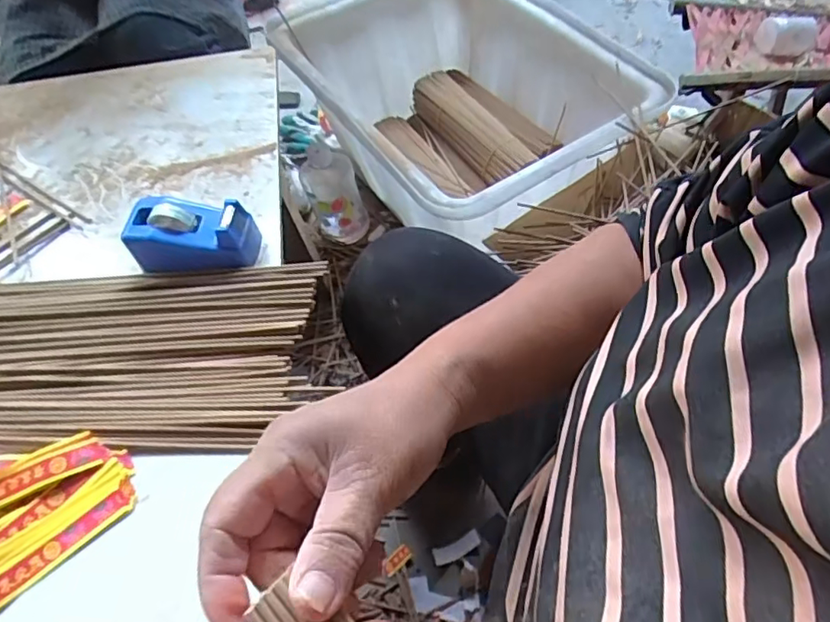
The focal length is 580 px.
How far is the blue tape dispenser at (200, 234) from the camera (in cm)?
51.2
